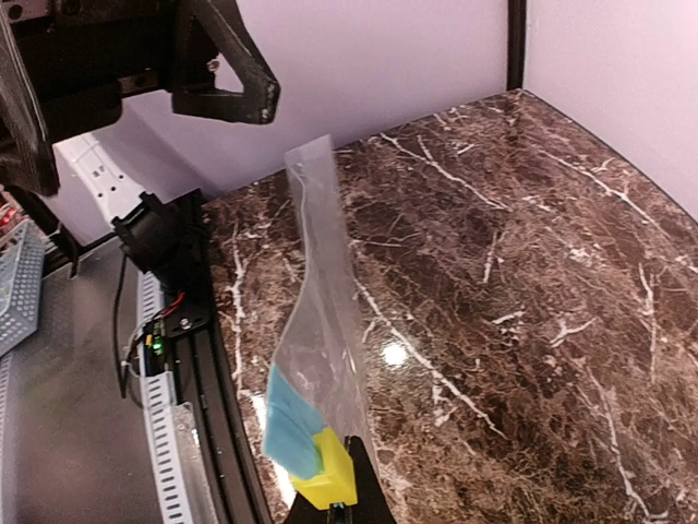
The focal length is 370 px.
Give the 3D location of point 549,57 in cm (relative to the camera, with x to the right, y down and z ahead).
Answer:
(42.7, -41.7, 59.8)

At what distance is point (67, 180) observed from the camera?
0.538 meters

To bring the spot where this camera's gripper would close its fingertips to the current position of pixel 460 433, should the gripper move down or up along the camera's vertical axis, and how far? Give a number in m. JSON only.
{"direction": "down", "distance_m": 0.115}

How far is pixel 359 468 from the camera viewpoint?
0.075 metres

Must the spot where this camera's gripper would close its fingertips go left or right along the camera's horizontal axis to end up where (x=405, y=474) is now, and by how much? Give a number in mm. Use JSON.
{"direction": "right", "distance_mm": 63}

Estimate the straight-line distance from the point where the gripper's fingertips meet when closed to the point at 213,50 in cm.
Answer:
16.0

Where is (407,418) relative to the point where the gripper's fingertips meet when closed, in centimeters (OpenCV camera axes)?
(6.8, 10.4, 25.5)

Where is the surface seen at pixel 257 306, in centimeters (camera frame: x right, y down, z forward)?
(-10.4, 5.6, 47.2)

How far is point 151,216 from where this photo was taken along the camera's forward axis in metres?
0.409

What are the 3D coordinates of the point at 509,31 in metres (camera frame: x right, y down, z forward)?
(0.364, -0.493, 0.634)

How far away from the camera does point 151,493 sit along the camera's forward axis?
0.333 metres

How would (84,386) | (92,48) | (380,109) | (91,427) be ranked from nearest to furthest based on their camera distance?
(92,48)
(91,427)
(84,386)
(380,109)

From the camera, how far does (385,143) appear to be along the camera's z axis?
0.635 meters

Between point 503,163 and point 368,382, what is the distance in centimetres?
40.6

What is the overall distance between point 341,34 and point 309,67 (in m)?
0.081

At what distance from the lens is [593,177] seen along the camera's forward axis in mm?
493

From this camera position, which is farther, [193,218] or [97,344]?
[193,218]

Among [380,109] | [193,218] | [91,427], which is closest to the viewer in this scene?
[91,427]

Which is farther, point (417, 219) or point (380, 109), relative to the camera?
point (380, 109)

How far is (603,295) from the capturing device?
14.81 inches

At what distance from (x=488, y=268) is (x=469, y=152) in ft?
0.787

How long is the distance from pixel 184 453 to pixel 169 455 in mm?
22

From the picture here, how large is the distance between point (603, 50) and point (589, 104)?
115mm

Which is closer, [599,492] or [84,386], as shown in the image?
[599,492]

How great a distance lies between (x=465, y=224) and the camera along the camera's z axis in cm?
48.8

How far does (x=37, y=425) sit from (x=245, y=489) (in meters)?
0.375

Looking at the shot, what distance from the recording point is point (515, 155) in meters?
0.554
